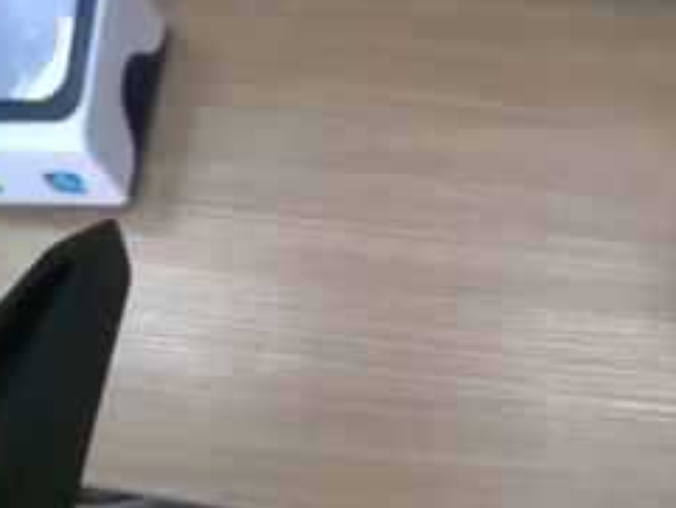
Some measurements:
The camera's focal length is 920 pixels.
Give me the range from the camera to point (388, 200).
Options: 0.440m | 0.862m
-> 0.440m
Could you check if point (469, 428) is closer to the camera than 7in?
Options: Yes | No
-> No
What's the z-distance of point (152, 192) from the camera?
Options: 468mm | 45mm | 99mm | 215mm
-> 468mm
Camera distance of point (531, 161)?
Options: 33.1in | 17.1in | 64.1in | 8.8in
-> 17.1in
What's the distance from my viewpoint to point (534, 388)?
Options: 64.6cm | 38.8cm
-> 38.8cm
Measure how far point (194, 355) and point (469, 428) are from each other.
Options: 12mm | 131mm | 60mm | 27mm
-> 131mm
